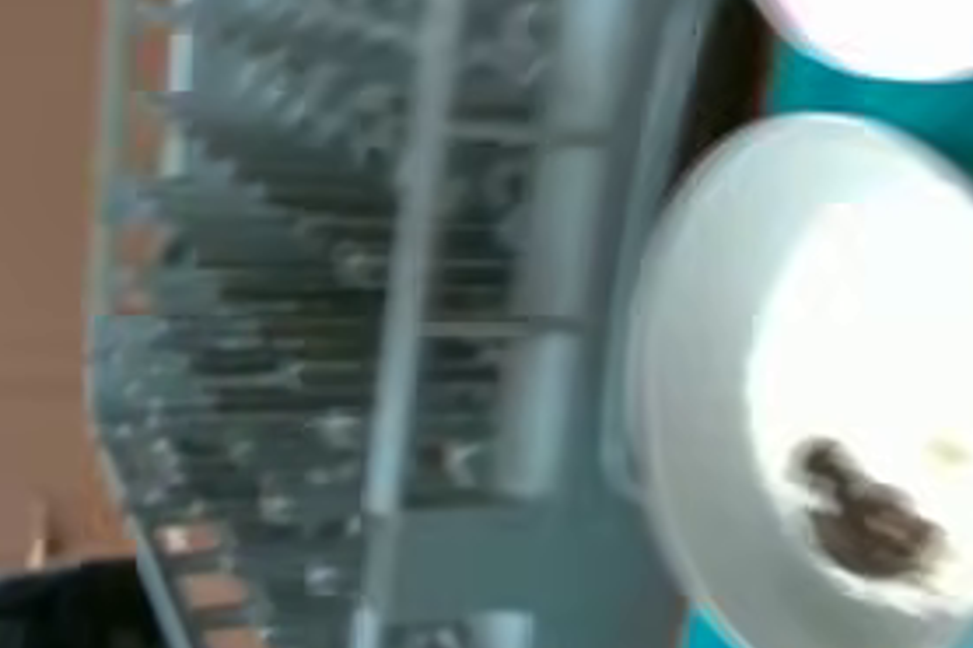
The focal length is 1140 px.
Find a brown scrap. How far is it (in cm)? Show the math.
Pixel: (873, 516)
Edges: (795, 469), (927, 572)
Size in pixels = sqrt((927 - 795)^2 + (572 - 469)^2) = 167 px
Real size ≈ 3.9 cm
Distance from the camera = focal length * real size / size in pixels = 1140 * 3.9 / 167 = 26.6 cm
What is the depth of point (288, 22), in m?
0.606
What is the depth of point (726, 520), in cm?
28.6
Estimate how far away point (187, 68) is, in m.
0.692
